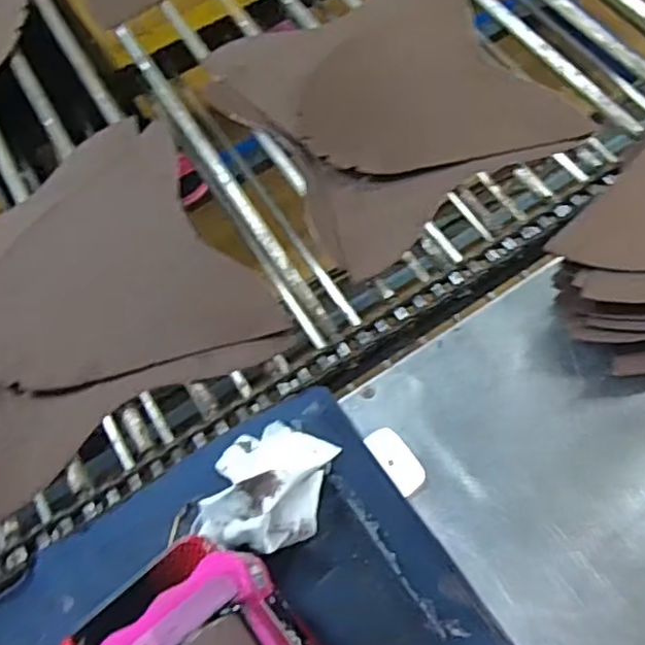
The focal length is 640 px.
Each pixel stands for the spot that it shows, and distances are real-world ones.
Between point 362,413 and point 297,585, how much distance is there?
0.423 feet

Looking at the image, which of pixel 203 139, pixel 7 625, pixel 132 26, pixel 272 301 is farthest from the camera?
pixel 132 26

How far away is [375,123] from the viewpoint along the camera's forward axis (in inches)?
24.70

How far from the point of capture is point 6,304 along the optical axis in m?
0.610

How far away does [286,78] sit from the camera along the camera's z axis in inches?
26.48

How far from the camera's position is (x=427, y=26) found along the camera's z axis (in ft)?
2.219

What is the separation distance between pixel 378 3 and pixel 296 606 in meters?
0.611

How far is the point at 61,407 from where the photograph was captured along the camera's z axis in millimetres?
554

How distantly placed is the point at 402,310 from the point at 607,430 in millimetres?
191

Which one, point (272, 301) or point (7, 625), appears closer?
point (7, 625)

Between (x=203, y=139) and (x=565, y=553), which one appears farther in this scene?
(x=203, y=139)

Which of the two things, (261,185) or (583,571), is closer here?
(583,571)

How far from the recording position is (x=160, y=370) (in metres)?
0.552

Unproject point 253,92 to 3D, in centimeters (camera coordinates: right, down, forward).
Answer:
(-6.5, -23.1, 67.3)

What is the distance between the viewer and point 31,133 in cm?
72.2

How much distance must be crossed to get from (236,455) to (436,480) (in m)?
0.147

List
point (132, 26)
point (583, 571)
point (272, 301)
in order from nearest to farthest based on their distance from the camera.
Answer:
point (583, 571), point (272, 301), point (132, 26)

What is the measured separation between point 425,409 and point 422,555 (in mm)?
106

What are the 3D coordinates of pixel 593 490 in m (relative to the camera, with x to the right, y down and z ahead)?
(0.190, 0.118, 0.422)

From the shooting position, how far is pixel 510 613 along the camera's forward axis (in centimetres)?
40.1

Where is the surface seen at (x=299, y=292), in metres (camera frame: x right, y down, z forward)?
(-0.017, -0.025, 0.563)

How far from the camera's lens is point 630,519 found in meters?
0.408

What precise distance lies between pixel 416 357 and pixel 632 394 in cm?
16.6
